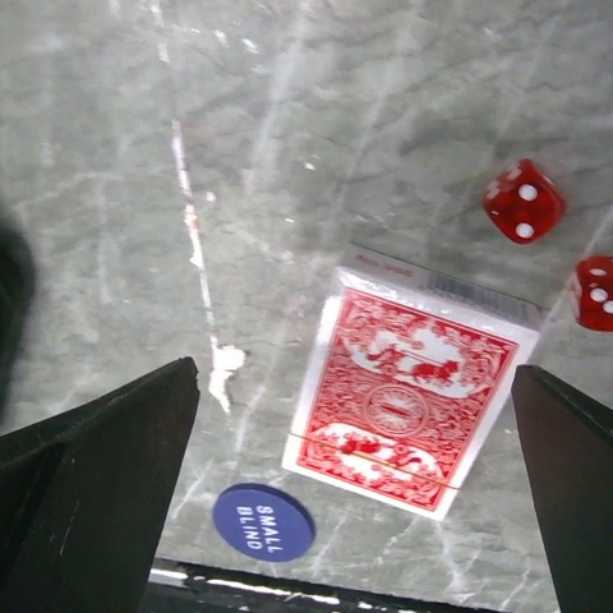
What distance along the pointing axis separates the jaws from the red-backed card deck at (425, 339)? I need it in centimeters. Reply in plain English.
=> 2.1 centimeters in the pointing direction.
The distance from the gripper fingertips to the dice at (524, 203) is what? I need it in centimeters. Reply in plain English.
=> 6.5 centimeters in a straight line.
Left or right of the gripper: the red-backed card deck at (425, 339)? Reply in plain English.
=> Pretty sure it's right.
